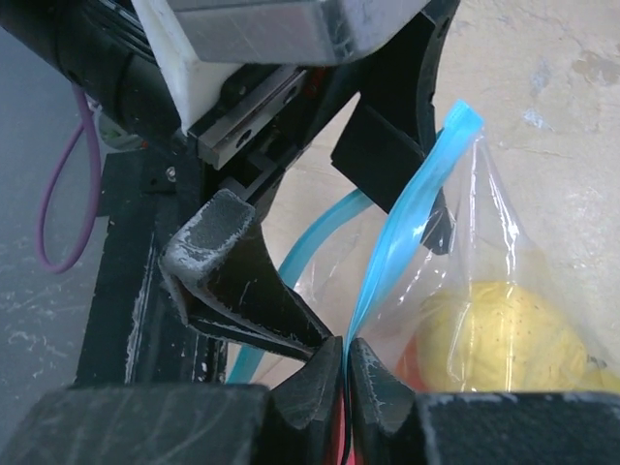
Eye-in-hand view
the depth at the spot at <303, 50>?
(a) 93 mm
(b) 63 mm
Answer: b
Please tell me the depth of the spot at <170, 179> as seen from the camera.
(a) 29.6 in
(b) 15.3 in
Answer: b
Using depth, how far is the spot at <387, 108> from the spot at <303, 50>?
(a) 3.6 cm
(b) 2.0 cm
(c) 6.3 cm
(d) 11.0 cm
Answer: d
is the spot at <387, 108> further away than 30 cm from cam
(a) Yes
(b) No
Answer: b
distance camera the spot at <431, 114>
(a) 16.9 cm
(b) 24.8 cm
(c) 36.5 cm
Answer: a
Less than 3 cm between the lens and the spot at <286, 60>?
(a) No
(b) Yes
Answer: a
